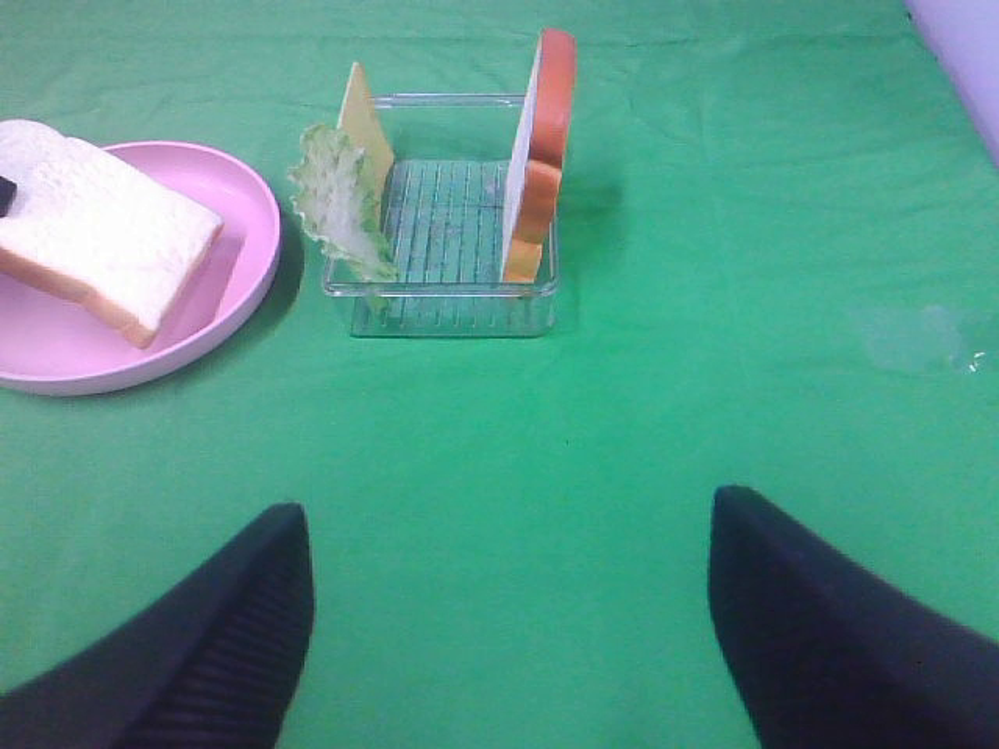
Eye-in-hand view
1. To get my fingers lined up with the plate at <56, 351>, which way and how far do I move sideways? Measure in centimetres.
24.5 cm left.
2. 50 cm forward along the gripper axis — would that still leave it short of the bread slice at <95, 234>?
No.
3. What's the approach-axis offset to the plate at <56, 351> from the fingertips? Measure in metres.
0.322 m.
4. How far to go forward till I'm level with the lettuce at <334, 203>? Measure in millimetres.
340 mm.
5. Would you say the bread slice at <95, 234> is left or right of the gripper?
Left.
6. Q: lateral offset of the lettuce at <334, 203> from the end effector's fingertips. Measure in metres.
0.086 m left.
